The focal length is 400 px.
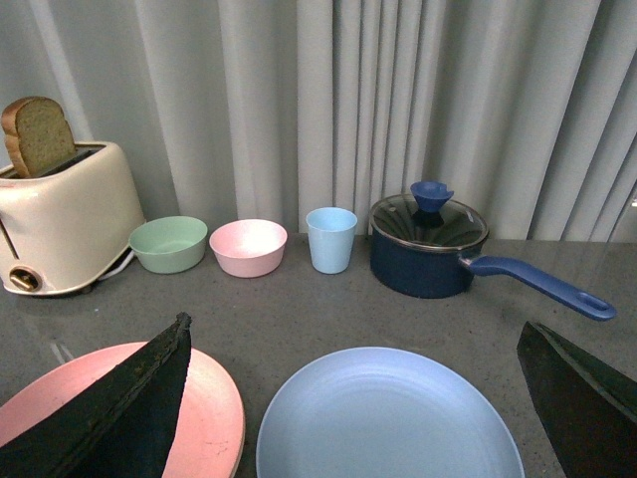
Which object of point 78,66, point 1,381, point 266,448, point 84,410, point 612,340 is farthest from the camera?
point 78,66

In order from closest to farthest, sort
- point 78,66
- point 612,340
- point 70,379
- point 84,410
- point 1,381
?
point 84,410 < point 70,379 < point 1,381 < point 612,340 < point 78,66

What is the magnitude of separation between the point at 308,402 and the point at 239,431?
0.241 feet

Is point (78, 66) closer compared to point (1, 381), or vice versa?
point (1, 381)

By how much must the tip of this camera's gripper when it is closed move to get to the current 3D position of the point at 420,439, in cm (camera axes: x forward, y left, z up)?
(26.7, -8.7, -16.0)

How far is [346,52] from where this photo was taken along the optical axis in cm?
54.0

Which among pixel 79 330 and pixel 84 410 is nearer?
pixel 84 410

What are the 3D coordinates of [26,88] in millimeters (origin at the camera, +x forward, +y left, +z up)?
(617, 459, 245)

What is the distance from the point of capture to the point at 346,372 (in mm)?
418

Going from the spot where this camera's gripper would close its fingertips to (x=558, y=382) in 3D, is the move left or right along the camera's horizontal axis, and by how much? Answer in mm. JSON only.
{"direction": "right", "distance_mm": 44}

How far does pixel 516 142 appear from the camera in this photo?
24.65 inches

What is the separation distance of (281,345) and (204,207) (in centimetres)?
34.3

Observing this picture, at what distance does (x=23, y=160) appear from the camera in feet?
1.683

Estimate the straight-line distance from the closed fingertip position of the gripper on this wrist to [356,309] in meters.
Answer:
0.443

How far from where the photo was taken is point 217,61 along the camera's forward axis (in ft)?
1.962

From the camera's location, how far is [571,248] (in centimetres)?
67.8

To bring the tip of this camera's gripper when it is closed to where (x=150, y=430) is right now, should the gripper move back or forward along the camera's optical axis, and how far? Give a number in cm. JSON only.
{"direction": "back", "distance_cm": 1.9}

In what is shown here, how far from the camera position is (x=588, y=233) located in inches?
27.13

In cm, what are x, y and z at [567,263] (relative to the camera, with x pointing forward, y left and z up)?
(63.8, -40.4, -3.2)

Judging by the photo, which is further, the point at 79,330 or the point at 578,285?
the point at 578,285

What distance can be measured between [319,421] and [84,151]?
1.736 feet

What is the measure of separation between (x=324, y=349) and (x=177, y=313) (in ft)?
0.668

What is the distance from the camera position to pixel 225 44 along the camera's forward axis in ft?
1.793

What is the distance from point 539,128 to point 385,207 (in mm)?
256

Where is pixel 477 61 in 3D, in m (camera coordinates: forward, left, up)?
(0.552, -0.222, 0.256)

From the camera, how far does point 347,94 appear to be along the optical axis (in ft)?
1.874

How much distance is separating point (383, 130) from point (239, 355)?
381mm
